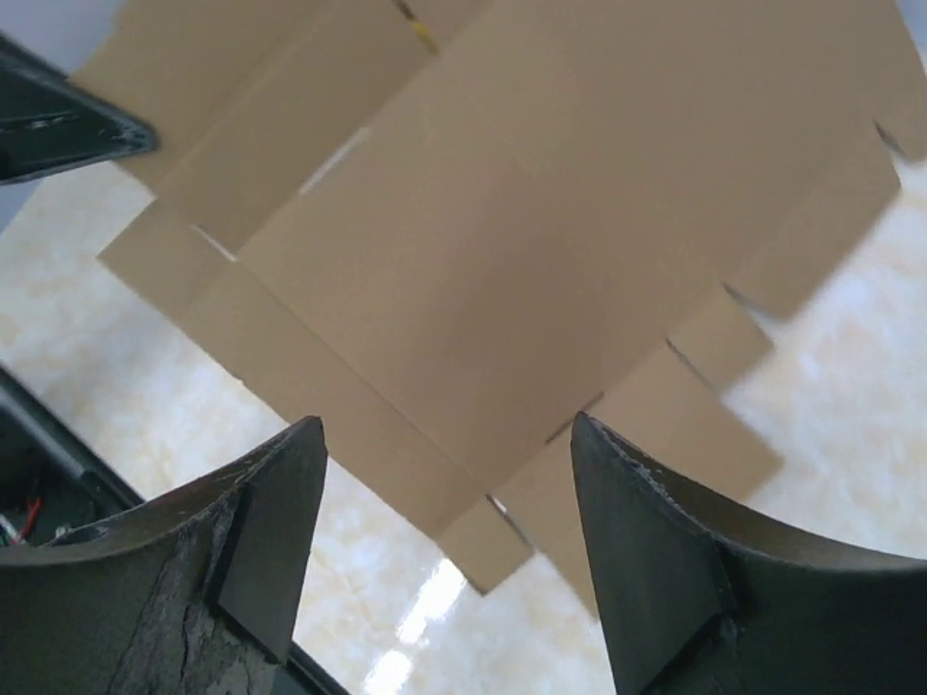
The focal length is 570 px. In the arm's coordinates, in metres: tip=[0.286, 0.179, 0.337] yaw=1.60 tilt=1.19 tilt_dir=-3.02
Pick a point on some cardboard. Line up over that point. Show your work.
Cardboard: pixel (455, 245)
Spot straight below the gripper: (541, 496)
Offset right in the image ~ -0.042 m
Offset up in the image ~ 0.158 m
Image right, in the arm's axes = (cos(yaw), sin(yaw)) = (cos(1.60), sin(1.60)) = (-0.029, 1.000)
Image up, in the arm's axes = (-sin(yaw), cos(yaw)) = (-1.000, -0.029)
Move = offset right * image right + offset up * image up = -0.042 * (-0.029, 1.000) + 0.158 * (-1.000, -0.029) = (-0.157, -0.047) m
Target = tip + move = (0.286, 0.179) + (-0.157, -0.047) = (0.129, 0.132) m
Distance to move = sqrt((-0.157)**2 + (-0.047)**2) = 0.164 m
Lined up already (within 0.02 m)? 0.164 >= 0.02, so no
